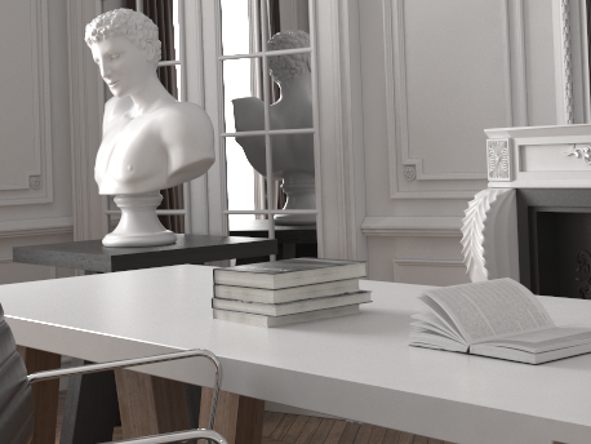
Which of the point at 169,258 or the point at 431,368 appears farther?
the point at 169,258

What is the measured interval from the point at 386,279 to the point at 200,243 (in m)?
0.76

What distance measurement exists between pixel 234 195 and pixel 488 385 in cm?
335

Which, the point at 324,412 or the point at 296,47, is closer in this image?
the point at 324,412

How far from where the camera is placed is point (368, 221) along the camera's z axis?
4.58 meters

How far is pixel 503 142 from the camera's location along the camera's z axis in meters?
3.79

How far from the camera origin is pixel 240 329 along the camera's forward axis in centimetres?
222

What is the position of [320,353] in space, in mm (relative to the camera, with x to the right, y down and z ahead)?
(43, 218, 1936)

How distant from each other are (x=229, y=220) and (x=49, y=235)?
1.02 meters

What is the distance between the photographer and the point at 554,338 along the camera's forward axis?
6.04ft

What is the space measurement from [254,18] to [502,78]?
1146mm

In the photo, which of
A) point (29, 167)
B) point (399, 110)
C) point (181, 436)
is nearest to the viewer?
point (181, 436)

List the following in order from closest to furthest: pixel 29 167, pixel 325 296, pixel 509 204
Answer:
1. pixel 325 296
2. pixel 509 204
3. pixel 29 167

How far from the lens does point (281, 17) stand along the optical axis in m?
4.72

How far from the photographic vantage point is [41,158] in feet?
17.8

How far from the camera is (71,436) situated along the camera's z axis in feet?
14.2

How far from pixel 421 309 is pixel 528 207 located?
73.5 inches

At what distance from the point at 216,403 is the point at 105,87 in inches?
142

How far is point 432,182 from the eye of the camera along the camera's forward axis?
444 cm

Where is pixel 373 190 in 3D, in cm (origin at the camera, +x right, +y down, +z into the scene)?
(31, -13, 459)

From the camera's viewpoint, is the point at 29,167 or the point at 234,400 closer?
the point at 234,400

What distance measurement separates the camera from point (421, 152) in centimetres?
446

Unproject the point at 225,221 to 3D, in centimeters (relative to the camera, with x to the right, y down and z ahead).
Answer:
(-30, -1, 494)
